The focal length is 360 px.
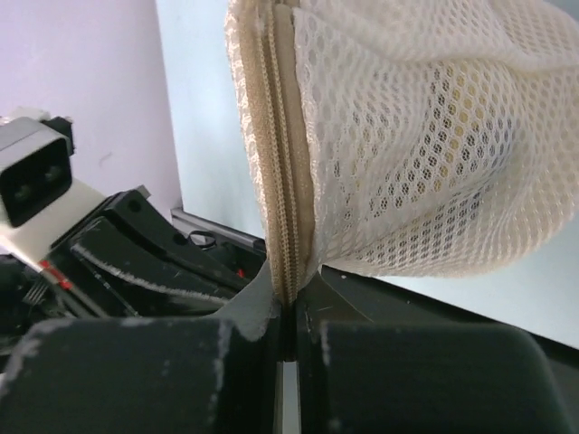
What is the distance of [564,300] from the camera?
7.36 inches

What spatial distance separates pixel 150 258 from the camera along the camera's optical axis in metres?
0.200

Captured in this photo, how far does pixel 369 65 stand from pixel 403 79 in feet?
0.044

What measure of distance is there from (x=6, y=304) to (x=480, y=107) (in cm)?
27.4

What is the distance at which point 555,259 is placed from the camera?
0.187 meters

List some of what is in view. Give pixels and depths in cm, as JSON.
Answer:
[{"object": "yellow tint", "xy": [452, 107], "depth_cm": 11.3}]

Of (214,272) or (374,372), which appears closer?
(374,372)

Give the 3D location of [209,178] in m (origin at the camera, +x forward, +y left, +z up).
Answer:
(0.568, 0.135, 0.066)

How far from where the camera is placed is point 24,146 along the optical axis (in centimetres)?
16.9

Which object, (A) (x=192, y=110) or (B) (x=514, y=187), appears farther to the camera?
(A) (x=192, y=110)

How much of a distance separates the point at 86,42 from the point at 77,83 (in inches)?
2.99

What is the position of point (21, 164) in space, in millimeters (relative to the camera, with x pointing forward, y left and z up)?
(166, 130, 26)

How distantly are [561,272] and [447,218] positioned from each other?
0.364 ft

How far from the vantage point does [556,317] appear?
0.192 m

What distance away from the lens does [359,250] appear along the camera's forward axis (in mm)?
116

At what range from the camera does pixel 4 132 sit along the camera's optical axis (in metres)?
0.168

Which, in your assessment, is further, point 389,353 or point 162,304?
point 162,304

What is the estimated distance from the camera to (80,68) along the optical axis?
62.8 cm
